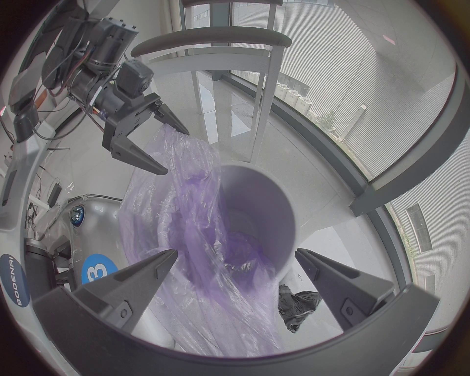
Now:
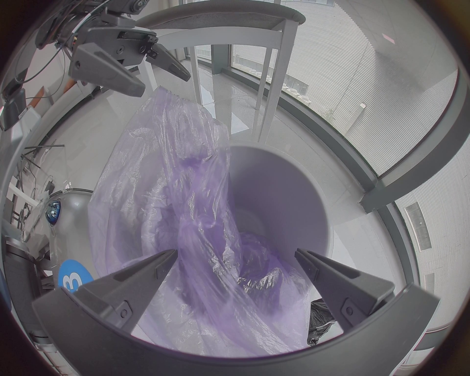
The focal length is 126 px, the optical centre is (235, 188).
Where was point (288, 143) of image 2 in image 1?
[282, 151]
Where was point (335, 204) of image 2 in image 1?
[324, 207]
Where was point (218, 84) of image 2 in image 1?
[218, 91]
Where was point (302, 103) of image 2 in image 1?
[296, 109]
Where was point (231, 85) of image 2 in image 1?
[231, 92]
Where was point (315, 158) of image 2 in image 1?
[307, 164]
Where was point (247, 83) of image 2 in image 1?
[246, 90]
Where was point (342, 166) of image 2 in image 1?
[334, 171]
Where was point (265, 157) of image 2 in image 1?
[250, 173]
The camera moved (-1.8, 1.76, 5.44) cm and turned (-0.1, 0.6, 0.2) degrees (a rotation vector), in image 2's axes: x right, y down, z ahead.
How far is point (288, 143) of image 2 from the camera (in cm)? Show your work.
In image 1: (282, 151)
Lens distortion: small
Corrected for the turn = (282, 151) rotated by (0.1, -0.6, -0.2) degrees = (280, 151)
Disparity in x = 280 - 288 = -8 px, too small to triangulate
Depth by eye ~ 50.9 cm
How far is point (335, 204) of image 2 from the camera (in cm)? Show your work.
In image 1: (324, 207)
Lens distortion: too large to triangulate
Depth by eye ~ 38.6 cm
